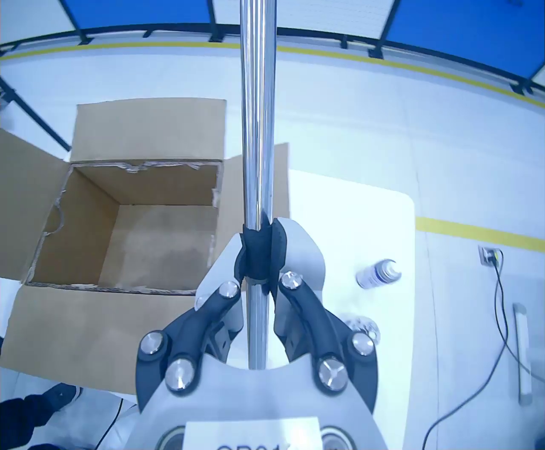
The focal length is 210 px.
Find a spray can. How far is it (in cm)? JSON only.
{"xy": [385, 272], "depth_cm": 35.5}
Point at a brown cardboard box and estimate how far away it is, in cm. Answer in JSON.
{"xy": [110, 238], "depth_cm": 48.8}
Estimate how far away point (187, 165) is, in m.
0.370
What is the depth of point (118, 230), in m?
0.494
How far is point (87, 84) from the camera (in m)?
1.717
